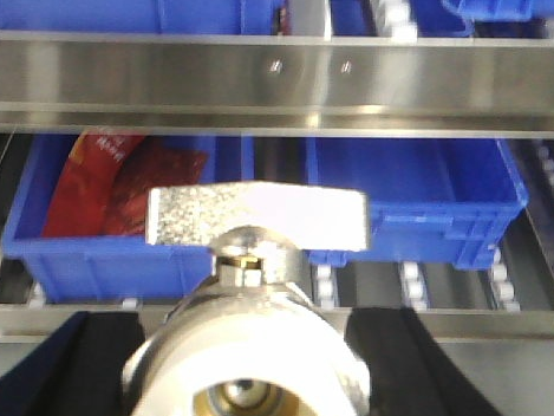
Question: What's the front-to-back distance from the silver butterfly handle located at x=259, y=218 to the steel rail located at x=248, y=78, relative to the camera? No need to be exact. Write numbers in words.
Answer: thirty-four centimetres

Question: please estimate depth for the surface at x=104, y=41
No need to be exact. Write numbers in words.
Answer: forty-seven centimetres

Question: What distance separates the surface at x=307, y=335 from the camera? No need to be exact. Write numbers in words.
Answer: ten centimetres

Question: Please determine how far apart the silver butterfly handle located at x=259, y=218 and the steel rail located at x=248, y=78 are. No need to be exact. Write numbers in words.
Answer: thirty-six centimetres

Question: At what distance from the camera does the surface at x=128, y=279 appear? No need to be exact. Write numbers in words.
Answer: ninety-two centimetres

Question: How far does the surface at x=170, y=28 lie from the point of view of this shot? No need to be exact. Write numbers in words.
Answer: forty-eight centimetres

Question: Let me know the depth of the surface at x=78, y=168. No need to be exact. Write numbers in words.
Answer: ninety-four centimetres

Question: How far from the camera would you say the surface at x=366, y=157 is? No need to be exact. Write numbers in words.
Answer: one hundred twelve centimetres

